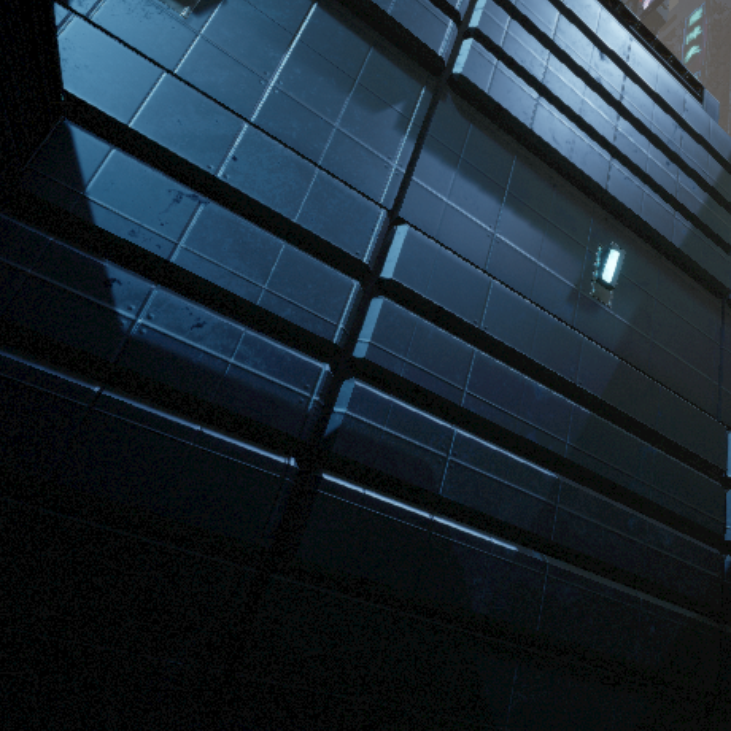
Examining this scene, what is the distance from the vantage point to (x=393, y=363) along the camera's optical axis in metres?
5.00

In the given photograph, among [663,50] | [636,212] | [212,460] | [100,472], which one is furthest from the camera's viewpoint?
[663,50]

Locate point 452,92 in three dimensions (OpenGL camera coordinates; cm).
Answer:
(113, 349, -664)

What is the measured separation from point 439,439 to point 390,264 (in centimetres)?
188

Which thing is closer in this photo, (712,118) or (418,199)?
(418,199)

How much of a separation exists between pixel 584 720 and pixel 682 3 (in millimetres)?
87962

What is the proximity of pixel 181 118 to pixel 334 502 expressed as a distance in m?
3.63

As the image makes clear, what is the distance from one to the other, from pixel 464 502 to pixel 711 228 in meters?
7.00

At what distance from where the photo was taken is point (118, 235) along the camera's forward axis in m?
4.24

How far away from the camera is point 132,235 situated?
4.28 meters

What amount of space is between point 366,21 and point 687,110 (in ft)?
20.9

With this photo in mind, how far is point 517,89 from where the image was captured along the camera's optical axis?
6.90m

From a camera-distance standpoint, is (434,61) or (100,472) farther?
(434,61)

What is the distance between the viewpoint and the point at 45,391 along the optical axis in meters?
3.75

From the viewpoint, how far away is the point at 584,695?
17.1ft

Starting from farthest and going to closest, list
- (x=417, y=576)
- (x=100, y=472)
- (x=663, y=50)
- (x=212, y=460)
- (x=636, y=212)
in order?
1. (x=663, y=50)
2. (x=636, y=212)
3. (x=417, y=576)
4. (x=212, y=460)
5. (x=100, y=472)

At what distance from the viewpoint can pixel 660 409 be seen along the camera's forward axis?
659 cm

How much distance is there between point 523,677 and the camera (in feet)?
16.2

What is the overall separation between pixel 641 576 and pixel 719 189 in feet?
23.3

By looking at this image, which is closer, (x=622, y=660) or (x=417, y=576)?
(x=417, y=576)

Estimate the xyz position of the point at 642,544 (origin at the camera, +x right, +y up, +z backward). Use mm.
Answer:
(3371, -2177, -5830)

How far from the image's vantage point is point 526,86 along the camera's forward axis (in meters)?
7.01

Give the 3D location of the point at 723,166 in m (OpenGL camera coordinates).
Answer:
(6.73, 3.73, -9.19)
